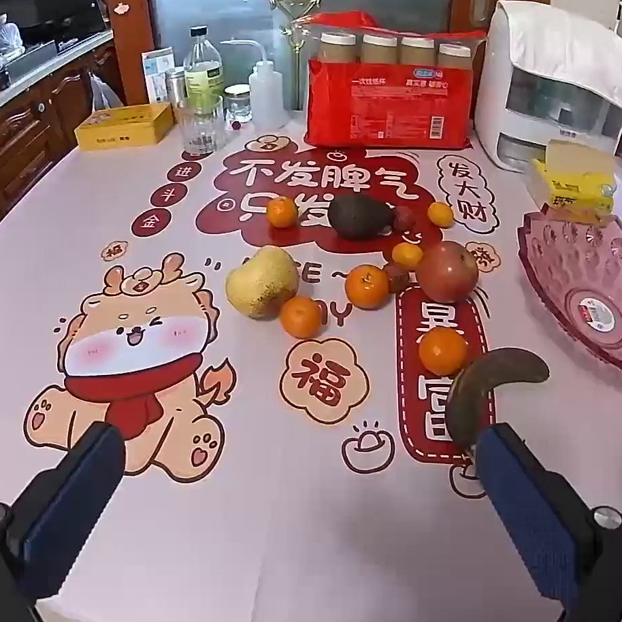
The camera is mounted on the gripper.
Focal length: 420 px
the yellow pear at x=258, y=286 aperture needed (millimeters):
71
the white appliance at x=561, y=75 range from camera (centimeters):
45.6
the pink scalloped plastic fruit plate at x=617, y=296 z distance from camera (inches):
16.9
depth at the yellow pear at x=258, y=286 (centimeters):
38.5
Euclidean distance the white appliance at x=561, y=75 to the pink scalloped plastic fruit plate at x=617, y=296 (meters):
0.332
